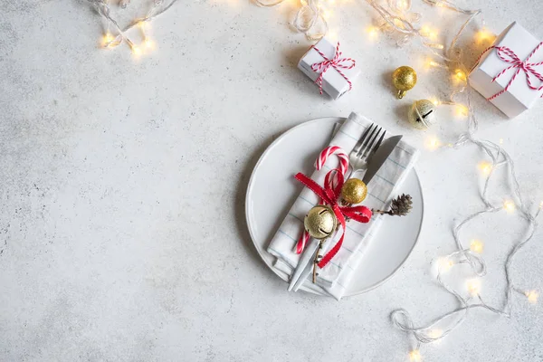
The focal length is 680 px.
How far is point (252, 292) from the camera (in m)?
0.92
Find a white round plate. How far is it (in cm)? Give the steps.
Location: (285, 191)
Edge pixels: (256, 164), (406, 256)
Apparent size = √((406 − 256)² + (256 − 164)²) = 176 px
Physical size ≈ 23.1 cm
Depth = focal length × physical size / apparent size = 680 × 23.1 / 176 = 89.3 cm
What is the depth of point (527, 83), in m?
0.90
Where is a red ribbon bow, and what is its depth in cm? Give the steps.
Location: (338, 210)
Edge pixels: (326, 175), (340, 247)
Apparent size = √((340 − 326)² + (247 − 175)²) = 73 px
Physical size ≈ 9.3 cm
Depth = focal length × physical size / apparent size = 680 × 9.3 / 73 = 86.6 cm
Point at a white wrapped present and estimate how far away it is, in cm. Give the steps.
Location: (510, 71)
Edge pixels: (502, 111), (520, 25)
Apparent size = √((520 − 502)² + (111 − 25)²) = 88 px
Physical size ≈ 11.6 cm
Depth = focal length × physical size / apparent size = 680 × 11.6 / 88 = 89.6 cm
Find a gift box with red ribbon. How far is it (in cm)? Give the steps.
Location: (329, 68)
Edge pixels: (309, 48), (350, 89)
Apparent size = √((350 − 309)² + (89 − 48)²) = 58 px
Physical size ≈ 7.7 cm
Depth = focal length × physical size / apparent size = 680 × 7.7 / 58 = 90.3 cm
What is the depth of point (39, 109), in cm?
94.8
